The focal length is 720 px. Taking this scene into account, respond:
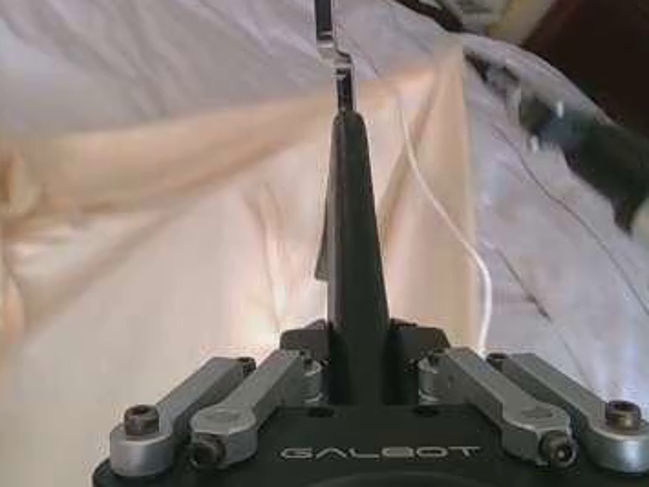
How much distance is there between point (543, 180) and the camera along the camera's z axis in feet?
4.262

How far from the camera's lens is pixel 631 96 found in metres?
2.148

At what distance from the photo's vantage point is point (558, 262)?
3.603 ft

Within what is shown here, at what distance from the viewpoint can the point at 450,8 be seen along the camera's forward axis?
2.459 m

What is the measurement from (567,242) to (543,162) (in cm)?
26.5

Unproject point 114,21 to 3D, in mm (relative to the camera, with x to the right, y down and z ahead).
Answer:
(-278, -294, 927)

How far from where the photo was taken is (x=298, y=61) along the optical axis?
1236mm

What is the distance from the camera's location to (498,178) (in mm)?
1229

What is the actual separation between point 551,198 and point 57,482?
101.4 centimetres

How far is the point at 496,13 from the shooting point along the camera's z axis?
100.23 inches

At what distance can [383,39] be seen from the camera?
5.001 feet

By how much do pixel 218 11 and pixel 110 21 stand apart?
1.027ft

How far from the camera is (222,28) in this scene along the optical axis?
114.0 cm

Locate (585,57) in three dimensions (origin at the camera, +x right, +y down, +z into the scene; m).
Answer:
(0.849, -0.602, 2.291)

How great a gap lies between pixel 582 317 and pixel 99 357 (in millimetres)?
720

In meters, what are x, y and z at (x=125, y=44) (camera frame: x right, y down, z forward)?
(-0.252, -0.251, 0.888)

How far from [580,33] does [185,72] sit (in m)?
1.789
